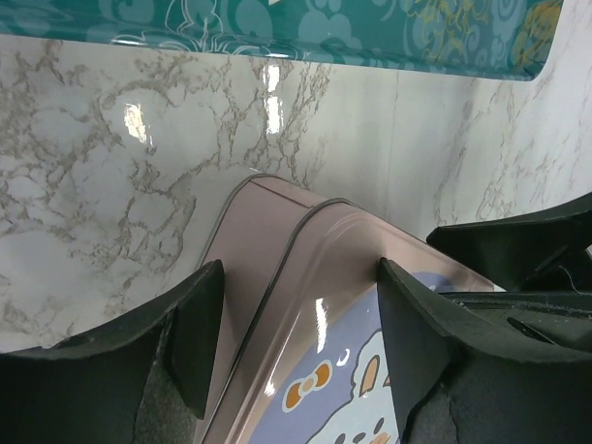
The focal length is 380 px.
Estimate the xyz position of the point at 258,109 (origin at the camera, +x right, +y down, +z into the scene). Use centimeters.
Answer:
(-1.6, -4.8, 16.0)

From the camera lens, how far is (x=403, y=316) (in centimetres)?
11.1

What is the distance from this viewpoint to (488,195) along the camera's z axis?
326 mm

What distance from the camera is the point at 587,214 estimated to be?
20.5cm

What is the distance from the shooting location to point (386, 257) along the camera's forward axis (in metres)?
0.148

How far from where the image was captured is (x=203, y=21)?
0.132 metres

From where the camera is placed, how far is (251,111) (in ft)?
0.521

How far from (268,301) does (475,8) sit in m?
0.215

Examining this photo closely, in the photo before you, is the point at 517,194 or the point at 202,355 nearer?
the point at 202,355

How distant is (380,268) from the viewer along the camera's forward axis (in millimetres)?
145

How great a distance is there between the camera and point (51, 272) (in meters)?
0.131

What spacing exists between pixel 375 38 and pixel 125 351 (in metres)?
0.175

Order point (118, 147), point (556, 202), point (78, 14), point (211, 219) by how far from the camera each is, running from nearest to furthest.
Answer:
point (78, 14) → point (118, 147) → point (211, 219) → point (556, 202)

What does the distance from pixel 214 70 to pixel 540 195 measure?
1.312 feet

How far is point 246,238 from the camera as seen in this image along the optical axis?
5.84 inches

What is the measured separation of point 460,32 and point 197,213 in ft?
0.618

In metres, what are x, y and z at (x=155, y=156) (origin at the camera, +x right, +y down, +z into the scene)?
(-0.052, -0.024, 0.140)

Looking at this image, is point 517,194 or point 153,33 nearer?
point 153,33

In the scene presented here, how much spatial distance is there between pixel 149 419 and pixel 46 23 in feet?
0.332

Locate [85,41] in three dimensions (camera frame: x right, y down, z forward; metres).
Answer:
(-0.056, -0.049, 0.102)

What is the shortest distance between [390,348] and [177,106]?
11.4cm

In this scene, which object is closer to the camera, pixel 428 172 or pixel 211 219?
pixel 211 219

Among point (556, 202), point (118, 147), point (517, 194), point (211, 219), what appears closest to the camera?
point (118, 147)
